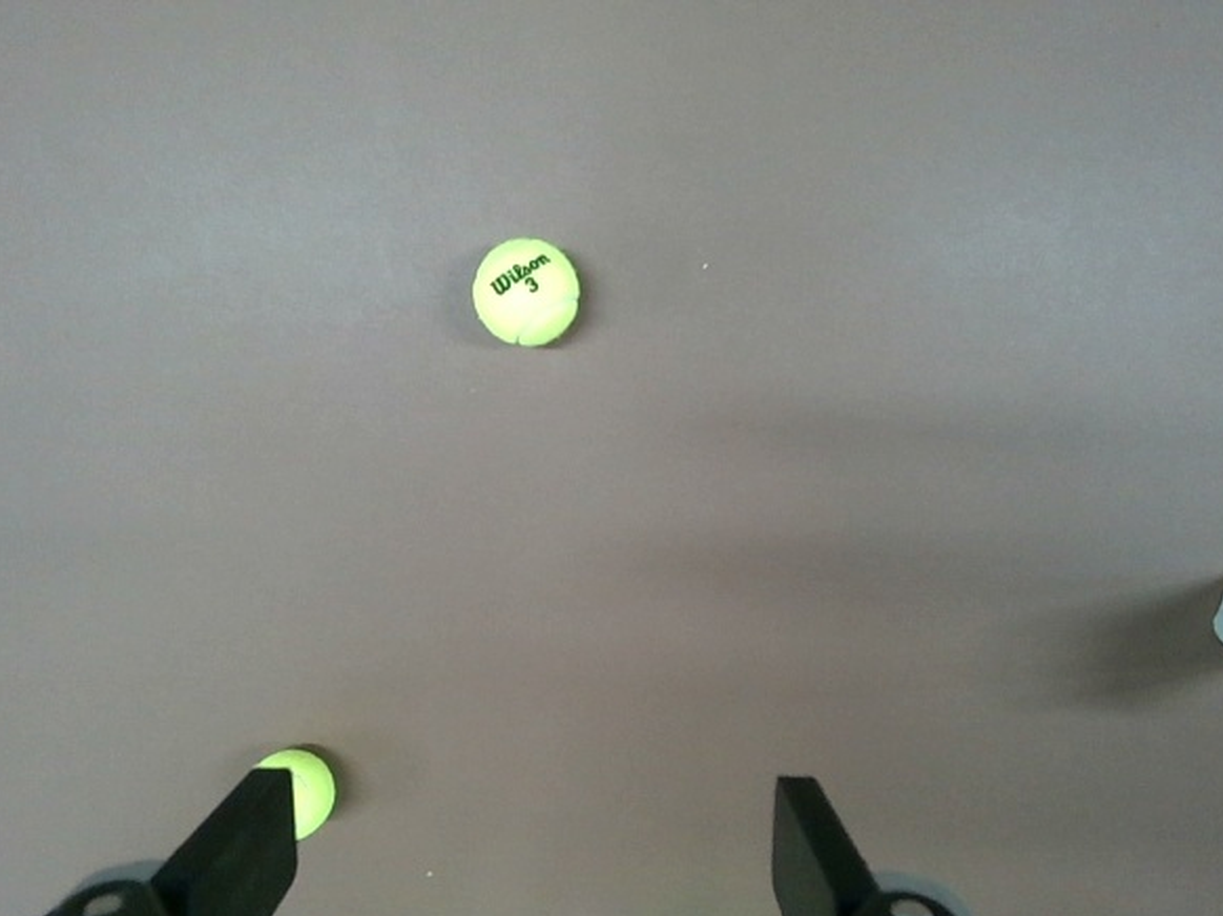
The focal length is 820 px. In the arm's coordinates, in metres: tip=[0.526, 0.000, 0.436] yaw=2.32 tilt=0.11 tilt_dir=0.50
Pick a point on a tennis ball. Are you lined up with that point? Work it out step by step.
Tennis ball: pixel (526, 284)
Going straight down, the gripper lands at: (588, 482)
Offset right in the image ≈ -0.034 m
Offset up in the image ≈ 0.135 m
Image right, in the arm's axes = (cos(yaw), sin(yaw)) = (cos(2.32), sin(2.32)) = (-0.681, 0.732)
Image up, in the arm's axes = (-sin(yaw), cos(yaw)) = (-0.732, -0.681)
Move = offset right * image right + offset up * image up = -0.034 * (-0.681, 0.732) + 0.135 * (-0.732, -0.681) = (-0.076, -0.117) m
Goal = tip + move = (0.526, 0.000) + (-0.076, -0.117) = (0.450, -0.117) m
Distance to move = sqrt((-0.076)^2 + (-0.117)^2) = 0.140 m
Lined up (within 0.02 m)? 0.140 >= 0.02, so no
